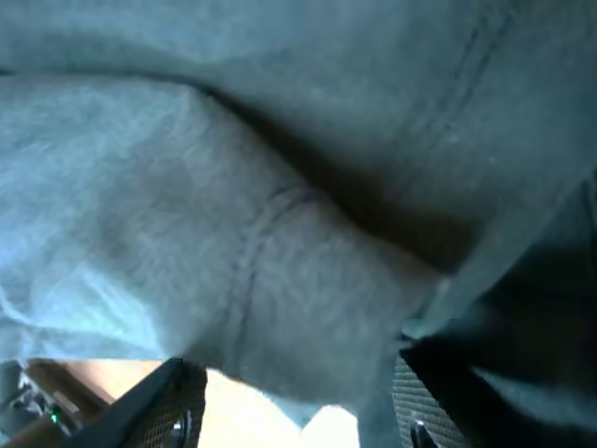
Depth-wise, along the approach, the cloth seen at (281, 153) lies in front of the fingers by 44 mm.
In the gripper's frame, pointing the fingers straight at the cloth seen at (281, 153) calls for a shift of 5 mm to the left and 40 mm up.
